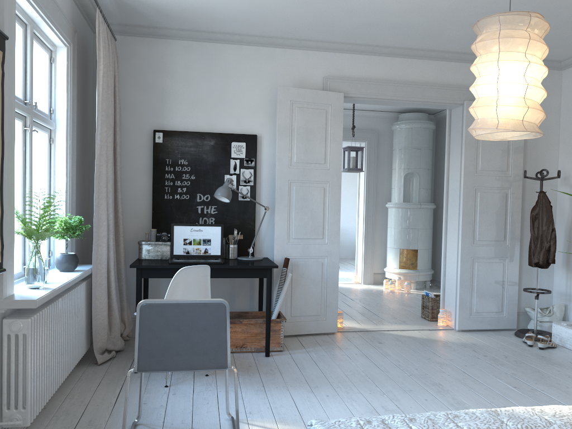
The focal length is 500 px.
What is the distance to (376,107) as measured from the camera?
25.3 ft

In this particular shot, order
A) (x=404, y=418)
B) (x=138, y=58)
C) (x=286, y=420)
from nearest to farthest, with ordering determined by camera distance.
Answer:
(x=404, y=418)
(x=286, y=420)
(x=138, y=58)

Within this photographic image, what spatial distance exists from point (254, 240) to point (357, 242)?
416cm

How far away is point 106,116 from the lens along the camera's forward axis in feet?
12.5

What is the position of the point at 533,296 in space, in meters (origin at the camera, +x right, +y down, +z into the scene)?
(2.65, 0.78, 5.29)

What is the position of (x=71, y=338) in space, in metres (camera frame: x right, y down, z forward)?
(-1.42, 0.76, 3.28)

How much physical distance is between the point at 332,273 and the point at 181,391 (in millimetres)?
2022

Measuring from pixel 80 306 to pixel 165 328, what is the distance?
4.99 ft

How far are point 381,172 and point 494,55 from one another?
594cm

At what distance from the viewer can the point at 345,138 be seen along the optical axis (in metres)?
7.94

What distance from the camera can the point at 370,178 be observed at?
8040 mm

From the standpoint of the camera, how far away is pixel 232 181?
15.2ft

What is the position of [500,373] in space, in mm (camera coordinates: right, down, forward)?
(1641, 1147, 3793)

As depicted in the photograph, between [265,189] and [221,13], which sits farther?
[265,189]

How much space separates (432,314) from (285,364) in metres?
2.32

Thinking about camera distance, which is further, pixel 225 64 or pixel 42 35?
pixel 225 64

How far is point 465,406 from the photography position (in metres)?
3.13

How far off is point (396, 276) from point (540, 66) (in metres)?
5.76

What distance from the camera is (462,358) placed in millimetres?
4161

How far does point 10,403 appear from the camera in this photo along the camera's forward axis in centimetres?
246

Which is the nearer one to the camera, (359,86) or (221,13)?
(221,13)

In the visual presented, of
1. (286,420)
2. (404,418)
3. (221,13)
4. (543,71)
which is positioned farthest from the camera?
(221,13)

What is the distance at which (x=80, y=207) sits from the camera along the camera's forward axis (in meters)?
4.08
